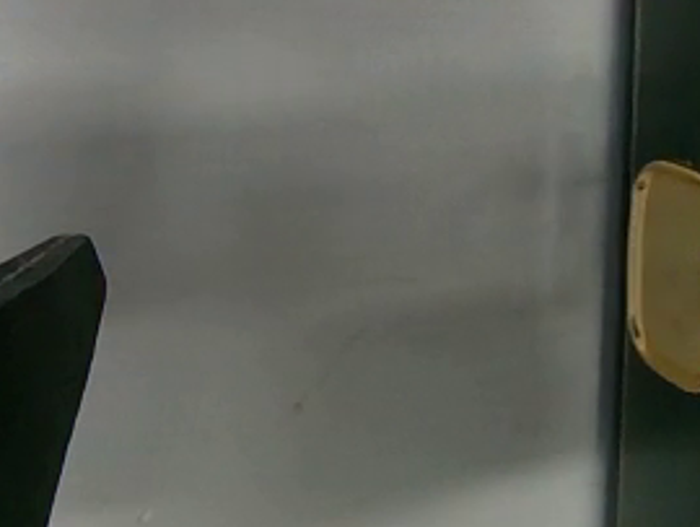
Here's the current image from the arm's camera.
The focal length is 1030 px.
- For this image, determine the depth of the small gold clasp @ (x=675, y=273). Measure in m. Just the number.
= 0.181
- What depth does the camera see point (x=628, y=94) at (m)? Just the number.
= 0.213
- Point (x=460, y=170) closer than 0.1 m to the lens? Yes or no?
= No.
- Looking from the camera, how much further away is point (x=519, y=515) than point (x=278, y=3) (m)? Just the number.
= 0.052
- In this picture, how far from the camera is point (x=499, y=240) (m)? Just the number.
= 0.213
- How far is point (x=470, y=61) from me, looking through this camera (m)? Just the number.
= 0.199
- Compute the depth of point (x=343, y=206) in camera coordinates. Measure in m. Just the number.
= 0.200
